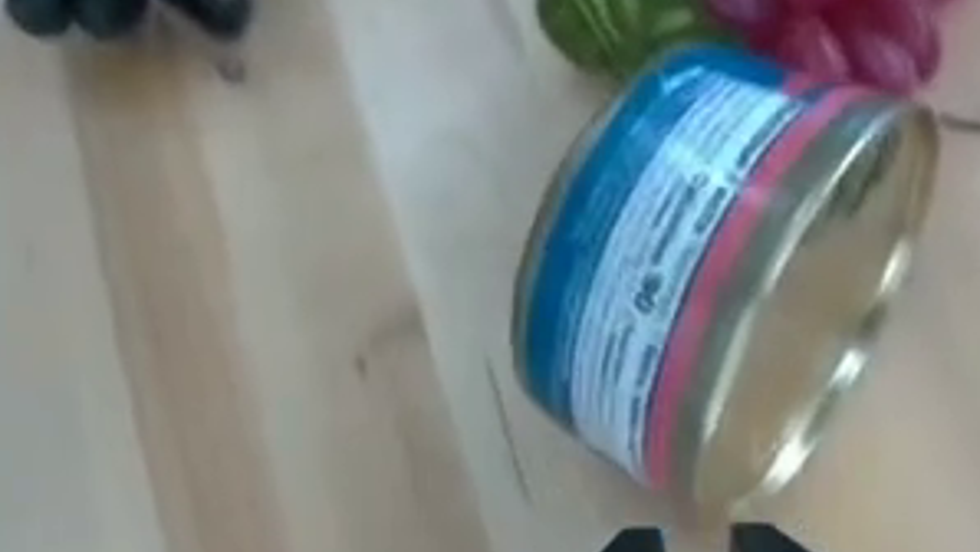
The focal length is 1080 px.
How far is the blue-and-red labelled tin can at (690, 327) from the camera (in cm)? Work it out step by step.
True size ≈ 7.1 cm
Opposite edges: (634, 473), (787, 75)
Apparent size = √((787 − 634)² + (473 − 75)²) = 426 px
Depth = focal length × true size / apparent size = 1080 × 7.1 / 426 = 18.0 cm
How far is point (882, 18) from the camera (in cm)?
23.5
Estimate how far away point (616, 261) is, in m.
0.172
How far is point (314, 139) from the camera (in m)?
0.282
